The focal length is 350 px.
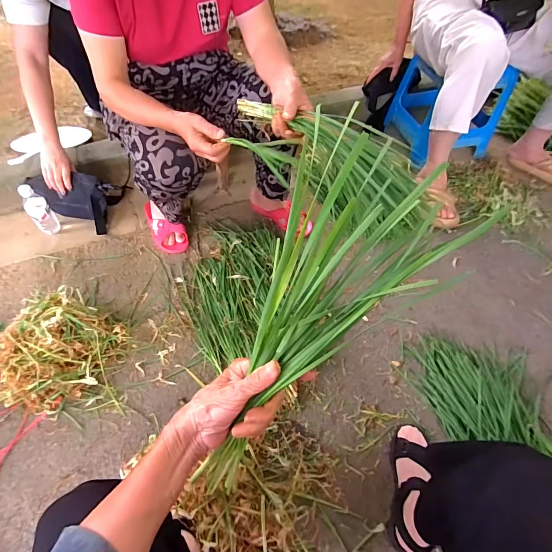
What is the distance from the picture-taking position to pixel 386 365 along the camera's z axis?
0.893 metres

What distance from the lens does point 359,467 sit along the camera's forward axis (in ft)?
2.485

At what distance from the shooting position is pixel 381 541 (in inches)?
26.69

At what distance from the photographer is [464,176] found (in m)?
1.322

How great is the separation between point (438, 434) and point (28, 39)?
149.6cm

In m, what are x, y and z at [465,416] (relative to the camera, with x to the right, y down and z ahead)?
(0.418, 0.313, 0.797)

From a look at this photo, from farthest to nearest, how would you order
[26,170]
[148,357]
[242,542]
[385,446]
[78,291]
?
[26,170]
[78,291]
[148,357]
[385,446]
[242,542]

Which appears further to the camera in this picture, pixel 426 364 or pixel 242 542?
pixel 426 364

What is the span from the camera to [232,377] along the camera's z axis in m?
0.356

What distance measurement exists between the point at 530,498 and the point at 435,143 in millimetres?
1031

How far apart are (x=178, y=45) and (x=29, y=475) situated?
3.334 feet

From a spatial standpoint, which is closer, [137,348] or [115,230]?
[137,348]

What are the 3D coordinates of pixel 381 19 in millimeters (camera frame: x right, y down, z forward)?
(602, -1466, 2099)

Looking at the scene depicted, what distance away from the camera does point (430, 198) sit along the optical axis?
3.817ft

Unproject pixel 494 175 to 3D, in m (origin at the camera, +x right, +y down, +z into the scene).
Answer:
(0.784, -0.360, 1.326)

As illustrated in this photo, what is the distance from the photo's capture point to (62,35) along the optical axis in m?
1.081

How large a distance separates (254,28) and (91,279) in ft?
2.582

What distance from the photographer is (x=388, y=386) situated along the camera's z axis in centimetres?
86.5

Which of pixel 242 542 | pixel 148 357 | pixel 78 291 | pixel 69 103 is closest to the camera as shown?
pixel 242 542

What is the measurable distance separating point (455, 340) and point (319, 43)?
162.0 cm

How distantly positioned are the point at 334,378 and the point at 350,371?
0.151 feet

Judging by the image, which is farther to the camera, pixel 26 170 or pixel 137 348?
pixel 26 170

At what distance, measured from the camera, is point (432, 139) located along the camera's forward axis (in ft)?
3.696
